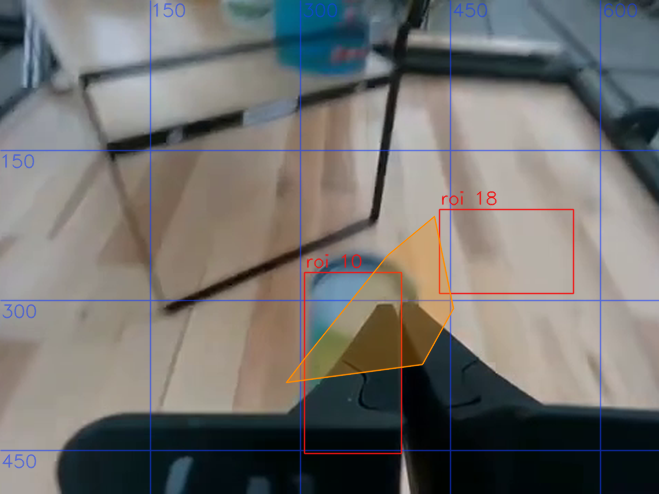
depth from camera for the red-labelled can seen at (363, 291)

about 26.0 centimetres

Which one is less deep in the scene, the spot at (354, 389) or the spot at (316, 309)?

the spot at (354, 389)

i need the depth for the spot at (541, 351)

about 32.5 centimetres

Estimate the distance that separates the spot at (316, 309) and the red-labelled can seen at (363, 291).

about 3.1 centimetres

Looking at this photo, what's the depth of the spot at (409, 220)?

about 42.7 centimetres

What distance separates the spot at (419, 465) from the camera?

about 7.6 centimetres

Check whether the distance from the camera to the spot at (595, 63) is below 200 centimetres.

nope

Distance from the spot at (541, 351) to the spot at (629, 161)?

about 32.6 centimetres

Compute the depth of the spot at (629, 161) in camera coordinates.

about 50.8 centimetres

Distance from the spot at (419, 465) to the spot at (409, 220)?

about 36.2 centimetres

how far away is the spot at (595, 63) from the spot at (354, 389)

about 357.4 centimetres

